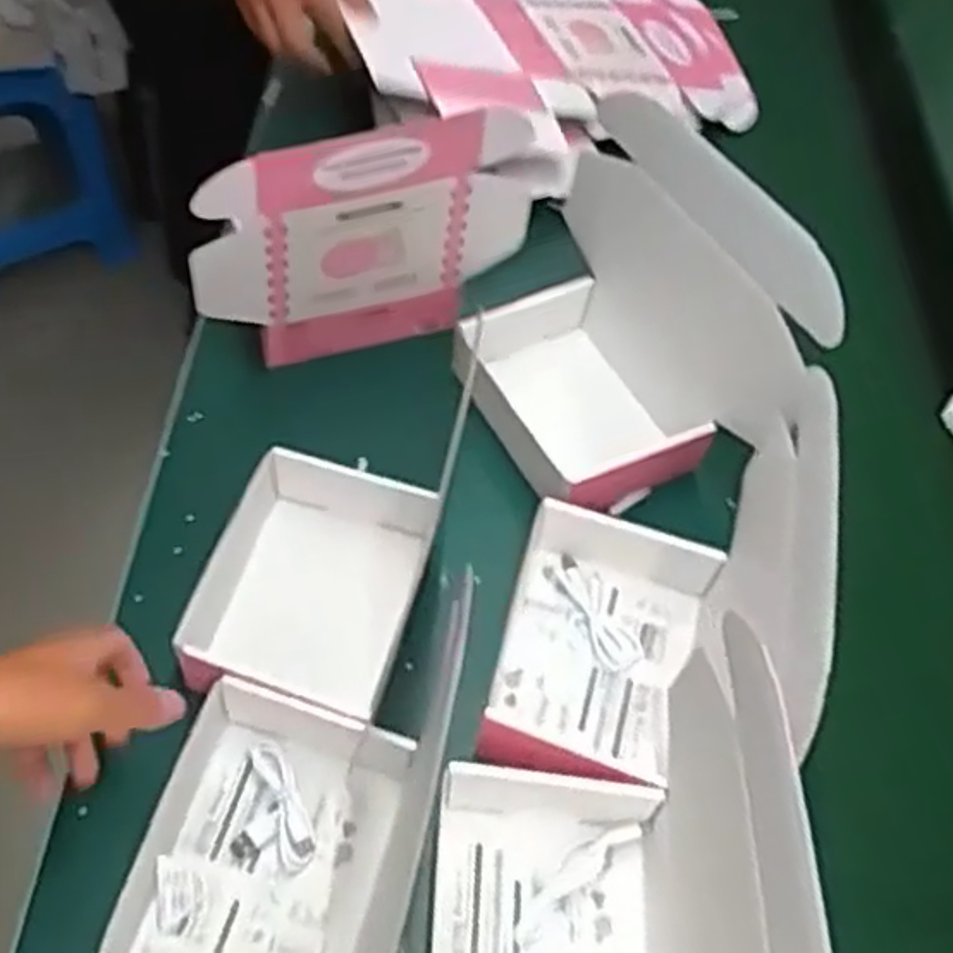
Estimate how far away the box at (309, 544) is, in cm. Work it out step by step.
Endpoints: (479, 316), (337, 717)
Actual size ≈ 28.4 cm
Apparent size = √((479 − 337)² + (717 − 316)²) = 425 px
Focal length ≈ 1060 px
Distance = focal length × actual size / apparent size = 1060 × 28.4 / 425 = 70.8 cm
